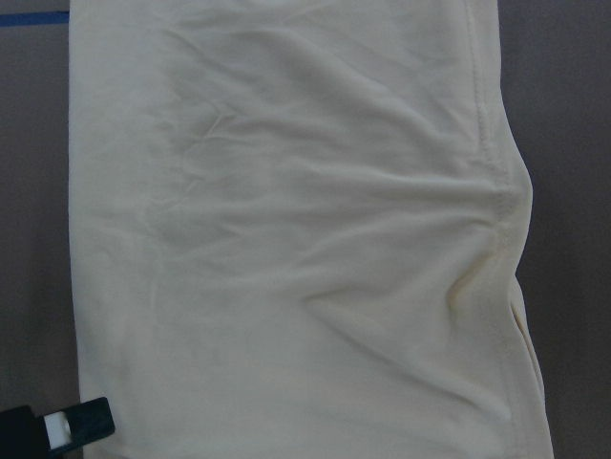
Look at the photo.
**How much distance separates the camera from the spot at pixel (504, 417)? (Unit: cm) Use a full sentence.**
The distance from the camera to the spot at pixel (504, 417) is 25.3cm.

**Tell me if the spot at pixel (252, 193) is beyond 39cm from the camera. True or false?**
false

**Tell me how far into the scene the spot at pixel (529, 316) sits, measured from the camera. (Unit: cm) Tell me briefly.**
The camera depth at the spot at pixel (529, 316) is 26.3cm.

